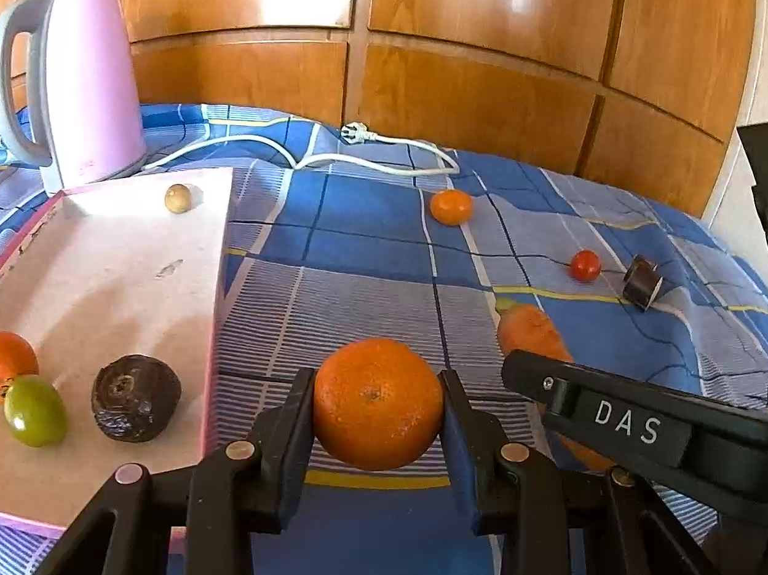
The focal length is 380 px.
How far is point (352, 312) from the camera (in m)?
0.23
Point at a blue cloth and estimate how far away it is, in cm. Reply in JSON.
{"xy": [339, 254], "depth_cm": 28.3}
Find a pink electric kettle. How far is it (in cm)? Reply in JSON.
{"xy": [83, 102], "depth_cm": 26.9}
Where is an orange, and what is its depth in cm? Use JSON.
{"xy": [377, 395], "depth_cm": 9.9}
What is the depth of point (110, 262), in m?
0.23
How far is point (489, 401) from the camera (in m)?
0.18
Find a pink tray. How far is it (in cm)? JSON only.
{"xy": [103, 276], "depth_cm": 21.8}
